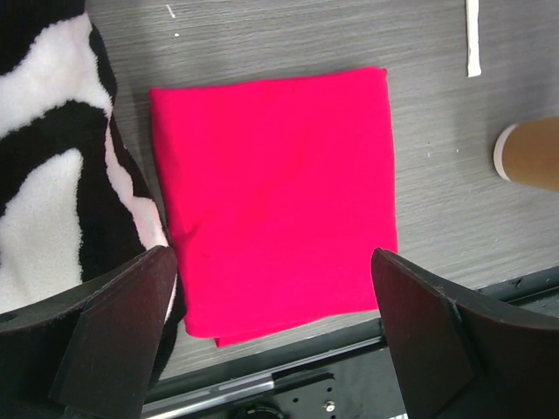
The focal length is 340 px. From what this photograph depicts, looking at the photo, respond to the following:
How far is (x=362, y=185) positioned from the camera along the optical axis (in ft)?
1.032

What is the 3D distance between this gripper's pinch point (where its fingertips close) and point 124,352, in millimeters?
69

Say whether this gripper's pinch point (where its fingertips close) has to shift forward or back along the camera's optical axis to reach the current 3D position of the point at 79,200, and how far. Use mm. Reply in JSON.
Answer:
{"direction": "forward", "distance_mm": 37}

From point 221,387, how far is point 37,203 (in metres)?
0.292

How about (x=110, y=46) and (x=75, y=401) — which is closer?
(x=75, y=401)

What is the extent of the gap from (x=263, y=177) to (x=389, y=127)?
0.128 meters

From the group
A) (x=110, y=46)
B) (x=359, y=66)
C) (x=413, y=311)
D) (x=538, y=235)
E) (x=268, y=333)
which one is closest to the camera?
(x=413, y=311)

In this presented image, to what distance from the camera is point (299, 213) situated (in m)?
0.306

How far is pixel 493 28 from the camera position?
0.336 meters

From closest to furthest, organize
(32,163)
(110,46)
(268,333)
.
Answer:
(32,163), (110,46), (268,333)

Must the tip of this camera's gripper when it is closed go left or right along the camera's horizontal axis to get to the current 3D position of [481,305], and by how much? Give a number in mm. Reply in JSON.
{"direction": "right", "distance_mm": 52}

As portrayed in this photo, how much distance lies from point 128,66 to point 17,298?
195mm

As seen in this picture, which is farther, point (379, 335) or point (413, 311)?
point (379, 335)

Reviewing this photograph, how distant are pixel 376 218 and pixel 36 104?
0.893 feet

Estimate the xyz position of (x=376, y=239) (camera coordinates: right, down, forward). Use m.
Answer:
(0.092, 0.027, 0.331)

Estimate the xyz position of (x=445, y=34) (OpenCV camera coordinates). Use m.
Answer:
(0.159, -0.171, 0.327)

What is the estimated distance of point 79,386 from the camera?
0.255ft

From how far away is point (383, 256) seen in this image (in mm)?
134

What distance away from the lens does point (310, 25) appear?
29.9 centimetres

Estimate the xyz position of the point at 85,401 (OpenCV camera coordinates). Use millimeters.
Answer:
(-46, 45, 80)

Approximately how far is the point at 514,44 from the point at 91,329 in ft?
1.432

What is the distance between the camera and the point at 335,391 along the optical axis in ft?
1.294

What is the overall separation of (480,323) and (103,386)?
9.2 cm

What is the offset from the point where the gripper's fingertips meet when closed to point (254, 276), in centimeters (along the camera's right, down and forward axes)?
(-2.0, 4.1, 16.2)

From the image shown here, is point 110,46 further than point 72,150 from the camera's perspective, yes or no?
Yes

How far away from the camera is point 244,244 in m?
0.302

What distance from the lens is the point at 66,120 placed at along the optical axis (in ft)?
0.583
